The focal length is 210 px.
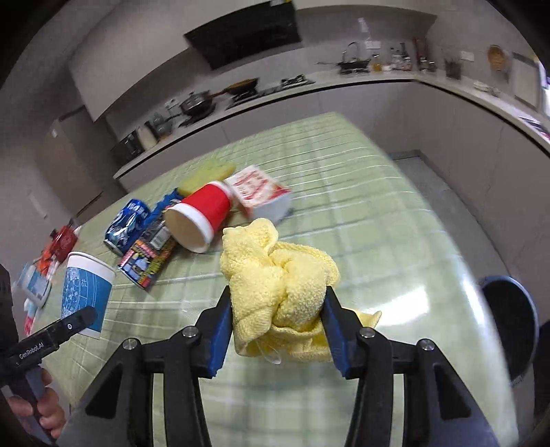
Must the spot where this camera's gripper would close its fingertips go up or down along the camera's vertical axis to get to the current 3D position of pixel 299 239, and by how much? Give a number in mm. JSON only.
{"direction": "up", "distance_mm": 33}

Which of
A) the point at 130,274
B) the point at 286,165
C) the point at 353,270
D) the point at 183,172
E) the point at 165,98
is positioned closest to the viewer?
the point at 353,270

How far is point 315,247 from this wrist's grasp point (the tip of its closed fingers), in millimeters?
95

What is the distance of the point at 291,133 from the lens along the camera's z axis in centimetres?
44.7

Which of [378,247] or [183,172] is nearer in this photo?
[378,247]

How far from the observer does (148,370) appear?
5.7cm

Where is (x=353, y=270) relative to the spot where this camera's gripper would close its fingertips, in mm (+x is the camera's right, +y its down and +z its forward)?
(68, -6, 51)

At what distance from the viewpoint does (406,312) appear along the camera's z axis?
13.6cm

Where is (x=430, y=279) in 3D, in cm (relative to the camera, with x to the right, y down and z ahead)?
(13.2, 3.7, 14.5)

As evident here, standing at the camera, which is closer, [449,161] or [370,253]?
[370,253]

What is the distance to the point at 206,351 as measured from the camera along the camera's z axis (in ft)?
0.22

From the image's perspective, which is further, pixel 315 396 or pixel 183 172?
pixel 183 172

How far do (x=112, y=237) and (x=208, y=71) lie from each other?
204.4cm

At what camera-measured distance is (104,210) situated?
649 mm

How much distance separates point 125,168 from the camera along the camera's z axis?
1.65 meters

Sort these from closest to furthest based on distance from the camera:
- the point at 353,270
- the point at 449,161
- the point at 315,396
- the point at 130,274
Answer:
1. the point at 315,396
2. the point at 353,270
3. the point at 130,274
4. the point at 449,161

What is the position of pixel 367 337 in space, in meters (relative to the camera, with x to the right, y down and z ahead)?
(0.035, 0.039, 0.069)

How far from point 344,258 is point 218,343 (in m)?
0.15

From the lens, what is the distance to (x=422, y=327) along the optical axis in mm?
123

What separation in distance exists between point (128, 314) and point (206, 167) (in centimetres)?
28.4

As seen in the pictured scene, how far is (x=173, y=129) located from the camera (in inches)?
71.30

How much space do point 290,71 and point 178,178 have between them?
5.962ft

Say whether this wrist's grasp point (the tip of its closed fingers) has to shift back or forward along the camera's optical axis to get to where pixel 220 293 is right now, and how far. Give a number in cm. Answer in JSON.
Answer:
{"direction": "forward", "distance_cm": 8.0}

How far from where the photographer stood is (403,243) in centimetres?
17.8

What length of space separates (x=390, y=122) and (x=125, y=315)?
1.98 metres

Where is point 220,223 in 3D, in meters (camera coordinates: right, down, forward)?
(-0.072, -0.017, 0.265)

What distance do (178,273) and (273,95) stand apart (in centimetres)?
151.3
